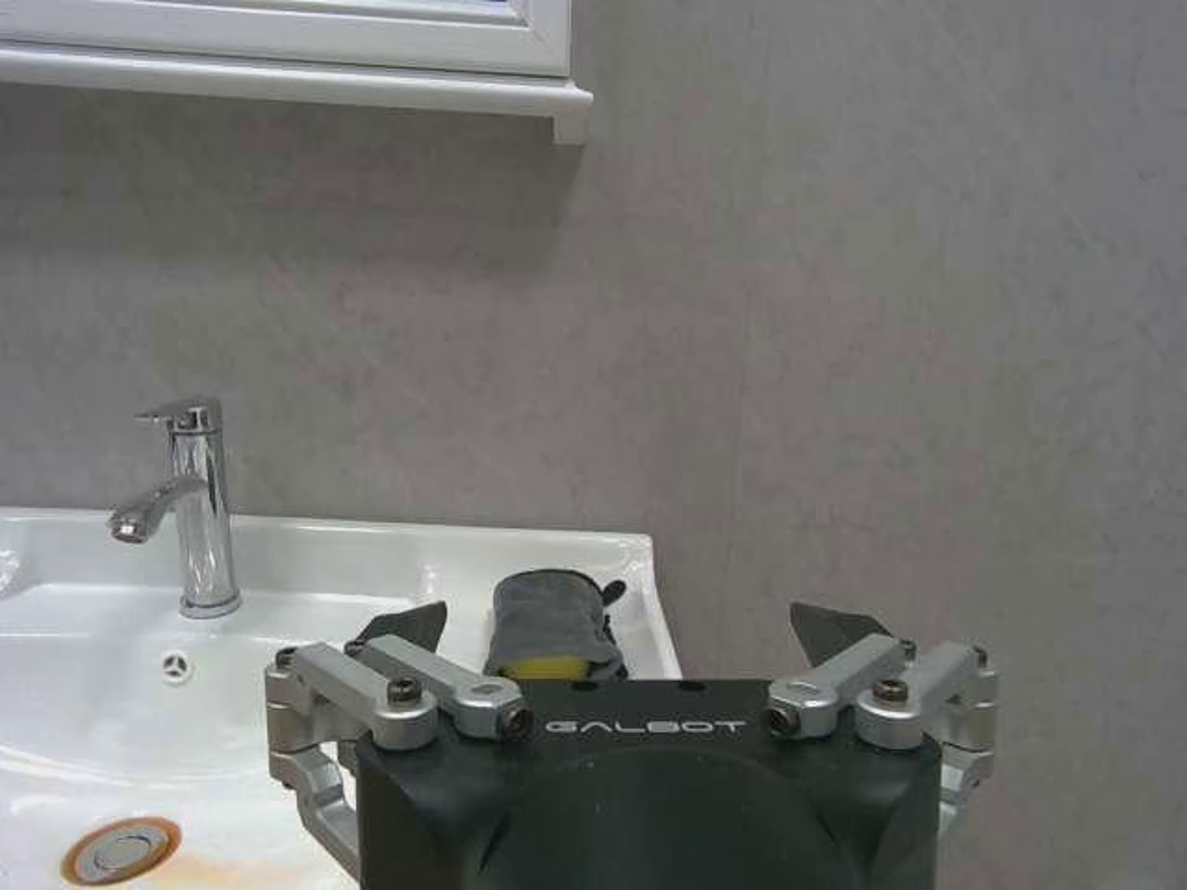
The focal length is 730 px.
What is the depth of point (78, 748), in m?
0.59
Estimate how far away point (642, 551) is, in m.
0.70
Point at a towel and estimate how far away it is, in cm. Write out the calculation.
Position in the image: (548, 627)
Endpoints: (491, 623), (610, 626)
Size in the image = √((610 − 491)² + (626 − 623)²) = 119 px
Physical size ≈ 9.4 cm
Depth = focal length × physical size ÷ size in the image = 730 × 9.4 ÷ 119 = 57.7 cm
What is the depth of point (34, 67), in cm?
52.9
